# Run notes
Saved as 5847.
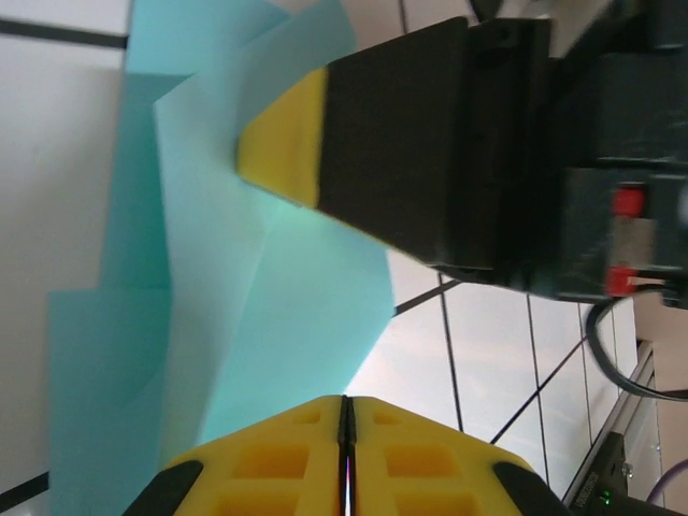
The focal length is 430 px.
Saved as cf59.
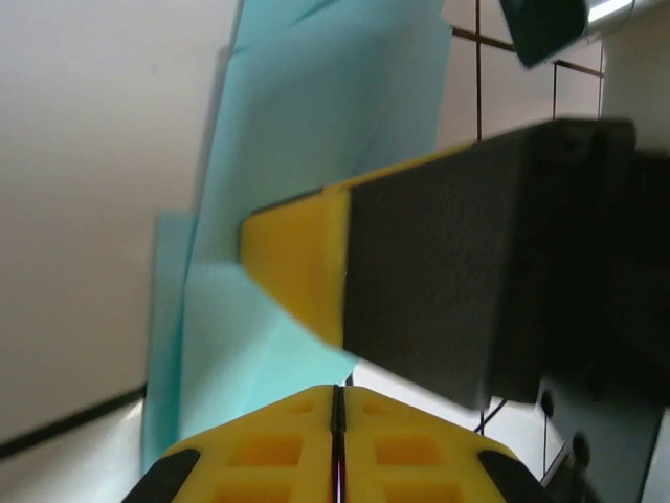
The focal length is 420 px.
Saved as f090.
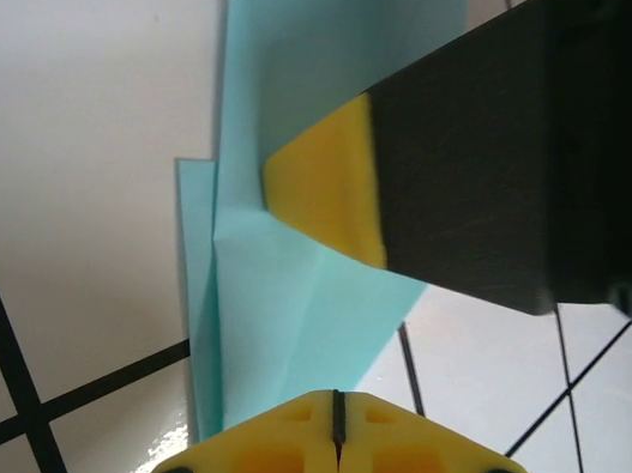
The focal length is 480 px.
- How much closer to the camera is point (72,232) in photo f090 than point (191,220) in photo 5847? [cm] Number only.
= 2.4
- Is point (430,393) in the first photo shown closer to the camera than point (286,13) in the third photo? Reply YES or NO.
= NO
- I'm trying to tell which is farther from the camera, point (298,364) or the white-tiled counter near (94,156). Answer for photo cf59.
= point (298,364)
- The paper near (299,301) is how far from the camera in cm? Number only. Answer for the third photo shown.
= 12.9
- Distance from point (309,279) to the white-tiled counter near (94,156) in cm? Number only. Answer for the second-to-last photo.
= 5.2
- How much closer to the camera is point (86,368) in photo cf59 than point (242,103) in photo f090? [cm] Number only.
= 3.1
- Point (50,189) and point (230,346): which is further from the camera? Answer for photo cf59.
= point (230,346)
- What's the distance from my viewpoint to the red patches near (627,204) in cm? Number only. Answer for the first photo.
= 7.5
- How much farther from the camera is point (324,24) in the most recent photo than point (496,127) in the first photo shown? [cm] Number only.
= 3.2
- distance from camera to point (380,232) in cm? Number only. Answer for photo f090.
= 9.4
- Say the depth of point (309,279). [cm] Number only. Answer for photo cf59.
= 9.0
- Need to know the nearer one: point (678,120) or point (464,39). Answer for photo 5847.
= point (678,120)
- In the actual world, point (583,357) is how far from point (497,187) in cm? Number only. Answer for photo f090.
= 19.3
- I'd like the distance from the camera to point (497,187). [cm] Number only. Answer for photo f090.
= 8.5
